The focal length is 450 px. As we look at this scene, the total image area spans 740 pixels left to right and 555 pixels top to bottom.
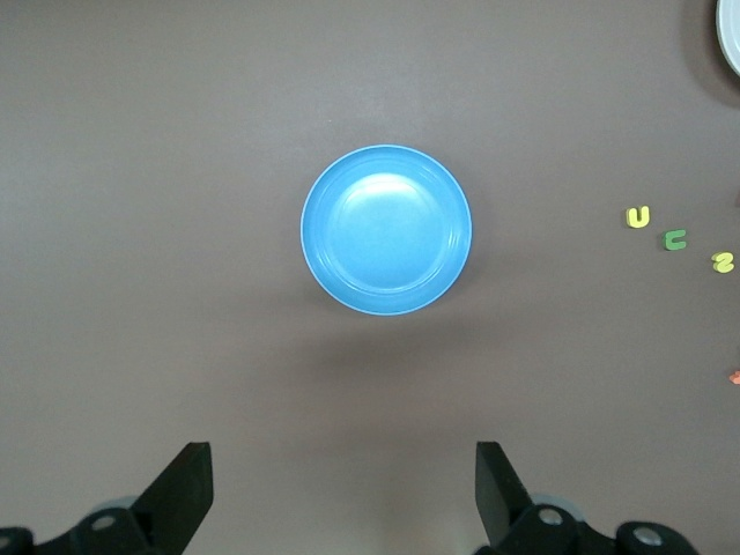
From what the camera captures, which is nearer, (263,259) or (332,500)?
(263,259)

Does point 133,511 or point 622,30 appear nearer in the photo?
point 133,511

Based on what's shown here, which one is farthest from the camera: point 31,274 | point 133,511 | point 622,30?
point 31,274

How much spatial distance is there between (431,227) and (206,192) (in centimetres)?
27.2

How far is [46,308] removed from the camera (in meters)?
0.566

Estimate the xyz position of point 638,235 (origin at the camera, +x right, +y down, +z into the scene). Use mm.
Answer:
(321, -57, 539)

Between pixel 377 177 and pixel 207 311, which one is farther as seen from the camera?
pixel 207 311

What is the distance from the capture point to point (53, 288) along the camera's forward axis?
56.1 cm

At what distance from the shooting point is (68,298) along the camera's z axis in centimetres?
56.3

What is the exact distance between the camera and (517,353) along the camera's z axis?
572 mm

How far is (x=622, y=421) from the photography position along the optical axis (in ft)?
1.937

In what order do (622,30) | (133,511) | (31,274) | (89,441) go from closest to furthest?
(133,511) < (622,30) < (31,274) < (89,441)

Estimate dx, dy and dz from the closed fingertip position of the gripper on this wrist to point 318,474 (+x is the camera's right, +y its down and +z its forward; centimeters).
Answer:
(-6.5, 20.1, 44.7)

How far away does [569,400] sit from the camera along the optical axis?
23.01 inches

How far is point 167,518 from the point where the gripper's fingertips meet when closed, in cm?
6.4

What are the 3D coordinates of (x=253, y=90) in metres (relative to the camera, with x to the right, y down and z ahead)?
(-0.137, -0.219, 0.509)

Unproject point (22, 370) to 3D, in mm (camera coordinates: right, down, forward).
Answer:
(-462, 116, 585)

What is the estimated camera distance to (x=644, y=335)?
22.25 inches

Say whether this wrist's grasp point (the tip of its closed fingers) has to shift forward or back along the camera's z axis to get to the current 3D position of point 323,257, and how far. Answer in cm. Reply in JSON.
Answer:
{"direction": "forward", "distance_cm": 37.1}

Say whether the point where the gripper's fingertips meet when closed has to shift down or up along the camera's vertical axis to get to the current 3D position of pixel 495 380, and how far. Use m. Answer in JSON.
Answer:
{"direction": "down", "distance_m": 0.065}

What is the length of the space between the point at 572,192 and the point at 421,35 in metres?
0.251

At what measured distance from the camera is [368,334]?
1.866 ft

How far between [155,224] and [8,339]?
0.255 metres

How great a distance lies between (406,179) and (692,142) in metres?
0.334

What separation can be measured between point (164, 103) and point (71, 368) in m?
0.362

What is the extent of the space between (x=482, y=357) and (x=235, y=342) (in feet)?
1.041

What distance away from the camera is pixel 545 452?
1.971 feet
